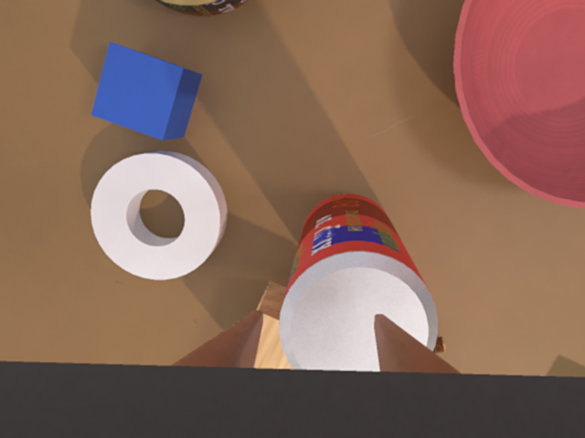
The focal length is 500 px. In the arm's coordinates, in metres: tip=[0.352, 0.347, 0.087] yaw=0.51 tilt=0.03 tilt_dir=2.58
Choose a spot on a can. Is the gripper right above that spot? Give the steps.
Can: at (350, 288)
Spot straight below the gripper: (320, 295)
Error right in the picture ~ 0.010 m
Error up in the picture ~ 0.003 m
Picture right, in the arm's axes = (cos(yaw), sin(yaw)) = (cos(0.51), sin(0.51)) = (0.873, 0.488)
Picture up, in the arm's axes = (-sin(yaw), cos(yaw)) = (-0.488, 0.873)
Move = error right * picture right + error up * picture up = 0.010 * (0.873, 0.488) + 0.003 * (-0.488, 0.873) = (0.007, 0.007) m
New position = tip + move = (0.352, 0.347) + (0.007, 0.007) = (0.359, 0.354) m
Length of the move = sqrt(0.007**2 + 0.007**2) = 0.010 m
Lined up (within 0.02 m)? 0.010 < 0.02, so yes
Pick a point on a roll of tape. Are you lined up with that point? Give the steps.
Roll of tape: at (130, 229)
Spot straight below the gripper: (320, 295)
Error right in the picture ~ -0.108 m
Error up in the picture ~ -0.008 m, after correcting for the viewing angle (in raw pixels, the point is above the landing spot)
Picture right, in the arm's axes = (cos(yaw), sin(yaw)) = (cos(0.51), sin(0.51)) = (0.873, 0.488)
Picture up, in the arm's axes = (-sin(yaw), cos(yaw)) = (-0.488, 0.873)
Move = error right * picture right + error up * picture up = -0.108 * (0.873, 0.488) + (-0.008) * (-0.488, 0.873) = (-0.090, -0.060) m
New position = tip + move = (0.352, 0.347) + (-0.090, -0.060) = (0.262, 0.287) m
Length of the move = sqrt((-0.090)**2 + (-0.060)**2) = 0.108 m
Lined up (within 0.02 m)? 0.108 >= 0.02, so no
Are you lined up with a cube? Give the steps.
Cube: at (145, 93)
Spot straight below the gripper: (320, 295)
Error right in the picture ~ -0.089 m
Error up in the picture ~ 0.064 m
Picture right, in the arm's axes = (cos(yaw), sin(yaw)) = (cos(0.51), sin(0.51)) = (0.873, 0.488)
Picture up, in the arm's axes = (-sin(yaw), cos(yaw)) = (-0.488, 0.873)
Move = error right * picture right + error up * picture up = -0.089 * (0.873, 0.488) + 0.064 * (-0.488, 0.873) = (-0.109, 0.012) m
New position = tip + move = (0.352, 0.347) + (-0.109, 0.012) = (0.243, 0.359) m
Length of the move = sqrt((-0.109)**2 + 0.012**2) = 0.110 m
Lined up (within 0.02 m)? 0.110 >= 0.02, so no
